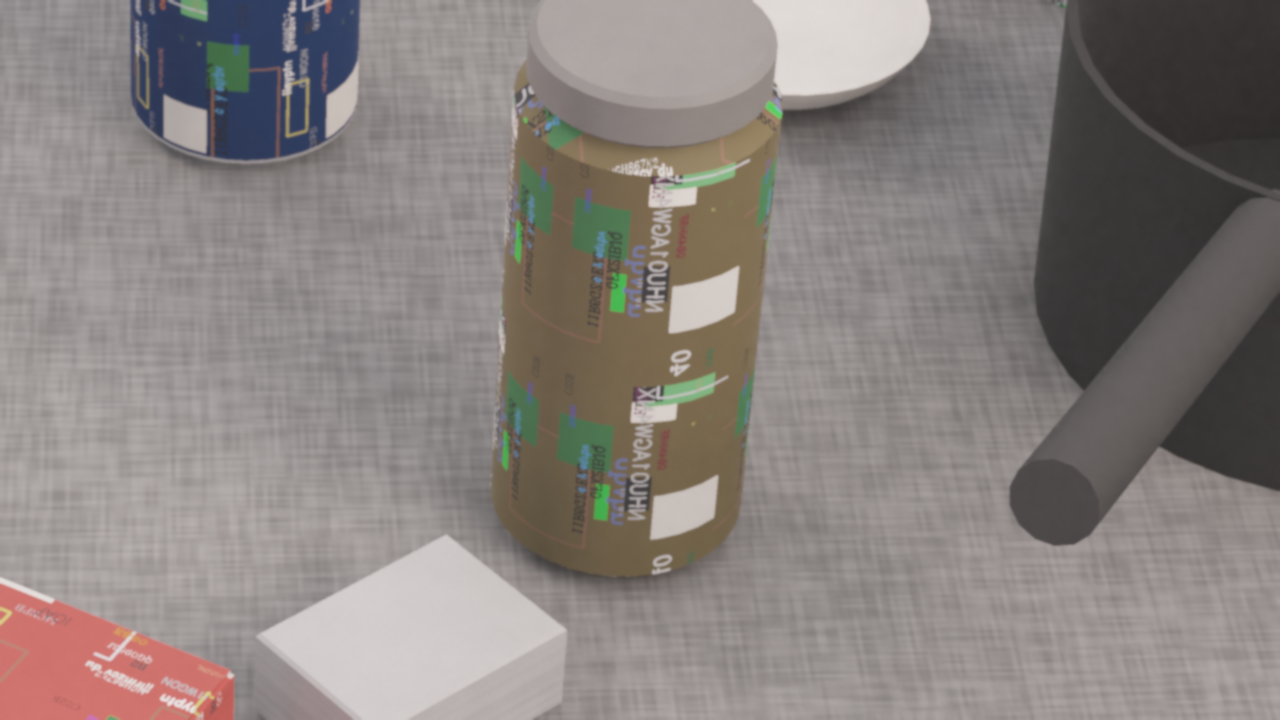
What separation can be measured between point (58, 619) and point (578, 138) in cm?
17.2

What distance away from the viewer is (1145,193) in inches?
46.46

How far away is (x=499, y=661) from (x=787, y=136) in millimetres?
277

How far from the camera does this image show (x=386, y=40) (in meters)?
1.347

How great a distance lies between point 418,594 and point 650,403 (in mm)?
75

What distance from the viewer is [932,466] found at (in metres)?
1.207

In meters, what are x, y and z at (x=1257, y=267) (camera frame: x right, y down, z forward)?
(0.154, -0.023, 1.120)

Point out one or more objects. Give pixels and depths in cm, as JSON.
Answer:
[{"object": "jar", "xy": [633, 279], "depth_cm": 109.5}]

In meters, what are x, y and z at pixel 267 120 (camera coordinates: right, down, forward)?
(-0.106, -0.068, 1.279)

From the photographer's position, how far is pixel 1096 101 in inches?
46.78

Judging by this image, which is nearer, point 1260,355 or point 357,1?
point 1260,355

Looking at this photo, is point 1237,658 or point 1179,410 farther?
point 1237,658

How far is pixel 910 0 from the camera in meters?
1.350

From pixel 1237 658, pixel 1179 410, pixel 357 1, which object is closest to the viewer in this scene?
pixel 1179 410

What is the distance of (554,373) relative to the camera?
3.677 ft

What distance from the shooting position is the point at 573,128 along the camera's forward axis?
1080mm

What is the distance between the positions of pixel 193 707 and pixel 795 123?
13.35 inches

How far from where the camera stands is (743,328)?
1123 millimetres
